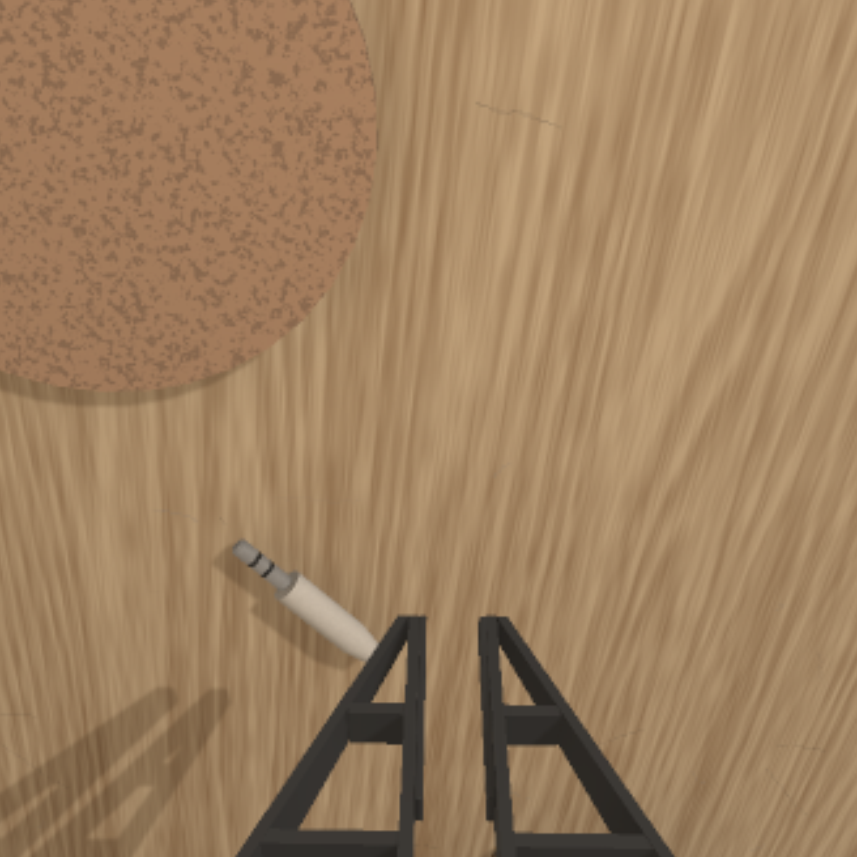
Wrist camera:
Operator: Calculate the tool-frame translation, excluding approach, that aligns the gripper with the coaster located at (66, 103). Report lengths in cm.
Robot: left by 5.9cm; up by 6.7cm
Operator: Please say if the plug located at (309, 604) is on the left or right of the tool.
Robot: left
Operator: how far is the plug located at (309, 604) in front of gripper along the direction its pointing
Report lengths in cm.
Robot: 3.5cm
Operator: Camera-to-coaster located at (66, 103) range in cm?
Robot: 12.6cm
Operator: Left/right offset of the surface at (628, 617) with respect to the end effector in cm?
Robot: right by 4.0cm
Operator: How far must the end effector move forward until its tips are level with the surface at (628, 617) in cm?
Robot: 4.4cm
